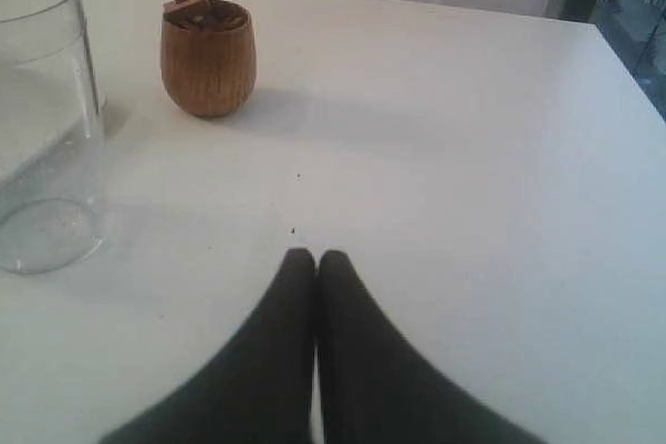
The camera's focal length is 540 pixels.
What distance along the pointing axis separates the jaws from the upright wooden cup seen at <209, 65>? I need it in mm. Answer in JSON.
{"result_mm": 304}
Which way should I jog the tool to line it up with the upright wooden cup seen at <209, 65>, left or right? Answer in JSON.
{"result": "left"}
